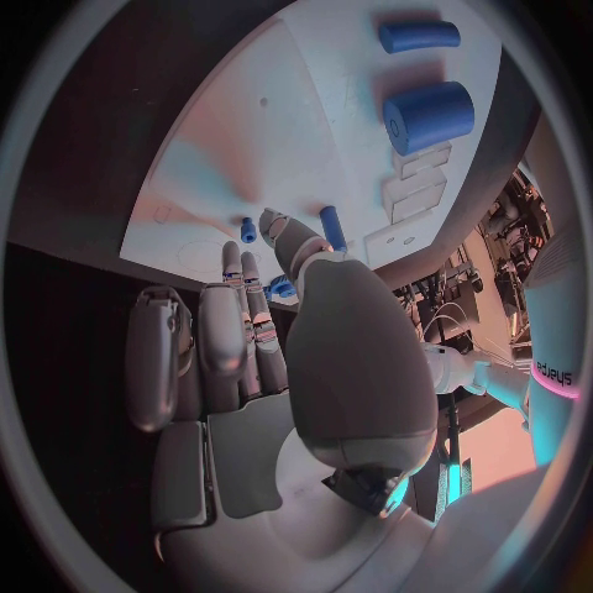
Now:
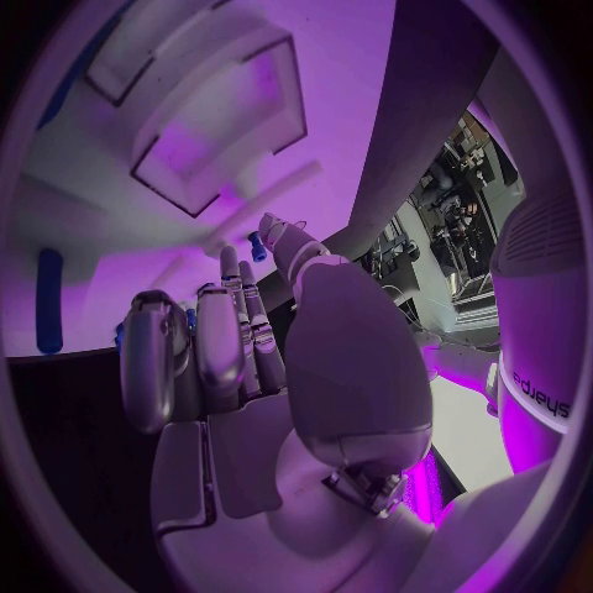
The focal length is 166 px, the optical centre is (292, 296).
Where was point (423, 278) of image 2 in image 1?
[483, 312]
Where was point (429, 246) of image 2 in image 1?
[493, 279]
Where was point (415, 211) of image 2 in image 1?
[482, 240]
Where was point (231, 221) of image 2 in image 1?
[386, 229]
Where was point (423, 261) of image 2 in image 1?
[486, 294]
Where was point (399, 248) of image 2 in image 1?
[463, 276]
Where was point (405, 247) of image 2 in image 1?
[469, 276]
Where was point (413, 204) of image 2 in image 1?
[480, 232]
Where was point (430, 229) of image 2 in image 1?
[495, 261]
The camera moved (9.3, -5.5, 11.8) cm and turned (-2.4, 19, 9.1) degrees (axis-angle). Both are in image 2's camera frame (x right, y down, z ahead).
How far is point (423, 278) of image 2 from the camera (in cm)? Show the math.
Match in image 1: (483, 312)
Lens distortion: too large to triangulate
Depth: about 251.0 cm
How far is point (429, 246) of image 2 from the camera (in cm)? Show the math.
Match in image 1: (493, 279)
Lens distortion: too large to triangulate
Depth: about 247.1 cm
